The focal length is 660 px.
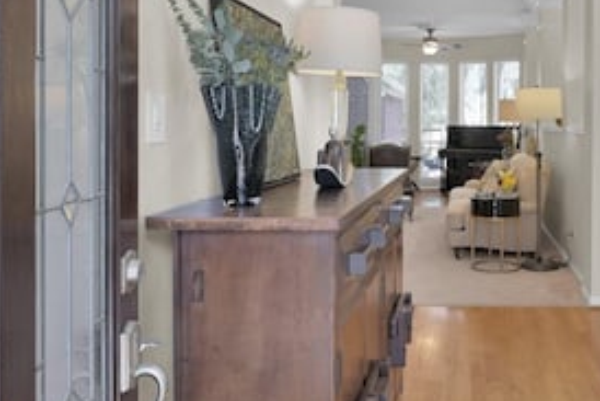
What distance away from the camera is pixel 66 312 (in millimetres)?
1293

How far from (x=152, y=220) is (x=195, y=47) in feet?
1.41

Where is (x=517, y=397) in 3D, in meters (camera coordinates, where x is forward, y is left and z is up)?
(3.05, -1.03, -0.93)

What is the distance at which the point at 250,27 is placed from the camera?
2109 millimetres

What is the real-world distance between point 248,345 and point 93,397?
1.16 ft

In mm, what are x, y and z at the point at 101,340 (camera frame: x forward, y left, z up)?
(1395, 353, -255)

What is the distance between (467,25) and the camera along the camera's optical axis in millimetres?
9797

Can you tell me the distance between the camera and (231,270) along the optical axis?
162cm

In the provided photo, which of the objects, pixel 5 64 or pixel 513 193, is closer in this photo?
pixel 5 64

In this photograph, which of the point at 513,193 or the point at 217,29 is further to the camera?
the point at 513,193

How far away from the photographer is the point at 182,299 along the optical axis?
1649 mm

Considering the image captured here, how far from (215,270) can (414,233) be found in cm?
598

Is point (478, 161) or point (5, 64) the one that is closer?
point (5, 64)

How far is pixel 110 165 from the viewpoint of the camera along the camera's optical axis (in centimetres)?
136

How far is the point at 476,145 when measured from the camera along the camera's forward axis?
10.5 metres

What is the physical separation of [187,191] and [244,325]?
0.42 meters

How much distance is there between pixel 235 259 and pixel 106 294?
0.32m

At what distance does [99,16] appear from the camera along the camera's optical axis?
133 centimetres

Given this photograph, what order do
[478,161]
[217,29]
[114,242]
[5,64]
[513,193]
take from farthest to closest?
[478,161] > [513,193] > [217,29] > [114,242] > [5,64]

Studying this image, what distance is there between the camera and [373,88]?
34.6ft

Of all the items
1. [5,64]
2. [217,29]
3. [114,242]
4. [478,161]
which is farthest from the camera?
[478,161]

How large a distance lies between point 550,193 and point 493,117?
16.4ft

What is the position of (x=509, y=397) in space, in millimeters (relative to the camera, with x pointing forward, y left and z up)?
(3059, -988, -925)
